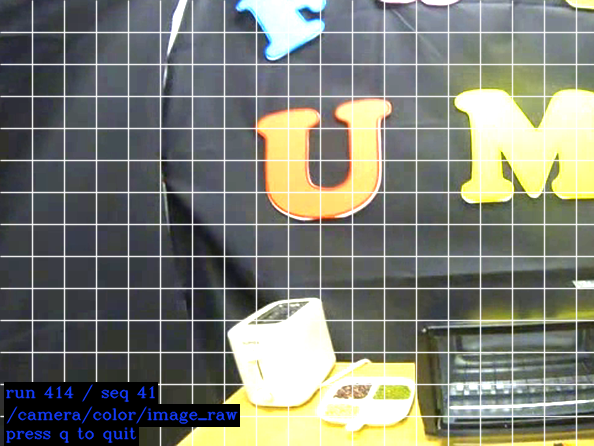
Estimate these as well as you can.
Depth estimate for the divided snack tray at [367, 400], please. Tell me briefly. Its depth is about 58.5 cm.
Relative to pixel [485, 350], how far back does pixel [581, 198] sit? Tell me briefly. I'd say 9.8 cm.
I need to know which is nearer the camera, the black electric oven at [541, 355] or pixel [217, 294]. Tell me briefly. The black electric oven at [541, 355] is the nearer one.
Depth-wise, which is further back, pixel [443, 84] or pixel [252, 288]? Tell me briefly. Pixel [252, 288] is the farther one.
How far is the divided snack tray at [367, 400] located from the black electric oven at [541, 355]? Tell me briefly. 31.2 cm or so.
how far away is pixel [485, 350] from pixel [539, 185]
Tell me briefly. About 42.8 cm, straight-line.
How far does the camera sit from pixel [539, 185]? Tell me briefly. Roughly 72.8 cm.
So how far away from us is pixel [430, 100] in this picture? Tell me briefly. Roughly 82.6 cm from the viewpoint.
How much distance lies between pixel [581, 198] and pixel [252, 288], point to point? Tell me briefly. About 79.3 cm.
